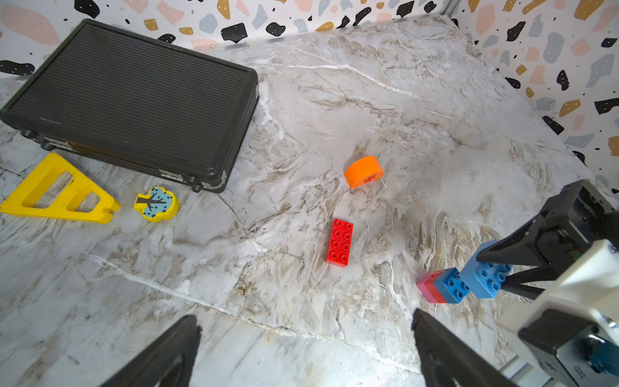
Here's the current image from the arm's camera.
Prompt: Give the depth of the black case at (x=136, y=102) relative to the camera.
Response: Roughly 32.2 centimeters.

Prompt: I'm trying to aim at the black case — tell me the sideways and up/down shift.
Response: Left 25.1 centimeters and up 6.4 centimeters.

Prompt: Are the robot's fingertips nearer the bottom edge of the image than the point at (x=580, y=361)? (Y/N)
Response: N.

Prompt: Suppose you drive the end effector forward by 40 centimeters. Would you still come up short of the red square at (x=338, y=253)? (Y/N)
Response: N.

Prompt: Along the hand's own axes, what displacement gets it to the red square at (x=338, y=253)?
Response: Right 4.9 centimeters, down 12.4 centimeters and forward 19.4 centimeters.

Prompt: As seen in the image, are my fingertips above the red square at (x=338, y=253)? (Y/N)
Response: N.

